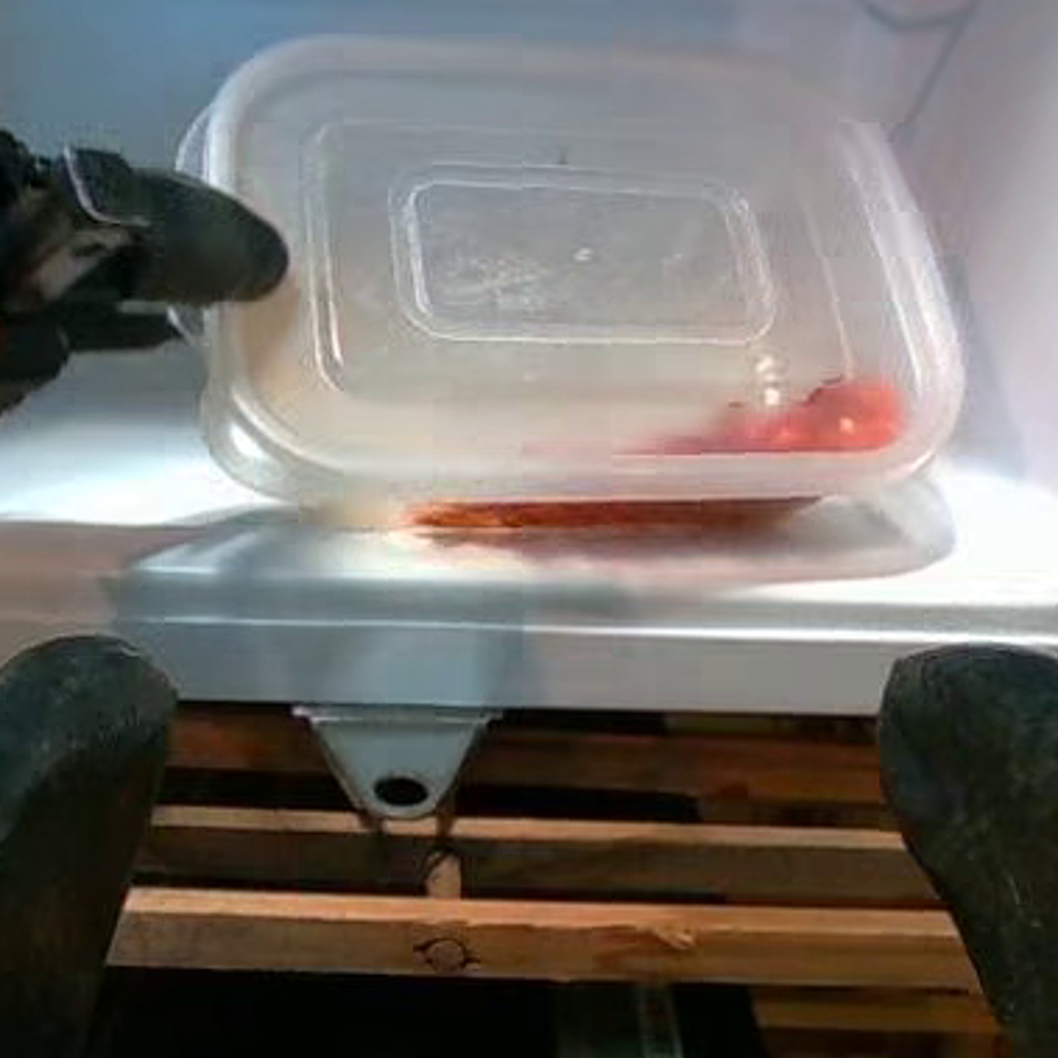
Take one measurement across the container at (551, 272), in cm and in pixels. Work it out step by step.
Real span ≈ 17.4 cm
Opposite edges: (291, 272), (936, 272)
Span in pixels = 936 - 291 = 645 px
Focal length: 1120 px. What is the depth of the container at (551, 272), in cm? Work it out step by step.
Depth = focal length · real span / span in pixels = 1120 · 17.4 / 645 = 30.2 cm
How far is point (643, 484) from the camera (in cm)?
26.9
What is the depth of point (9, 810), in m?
0.067
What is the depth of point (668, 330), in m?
0.297
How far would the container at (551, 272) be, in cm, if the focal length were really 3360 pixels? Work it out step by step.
Depth = focal length · real span / span in pixels = 3360 · 17.4 / 645 = 90.6 cm
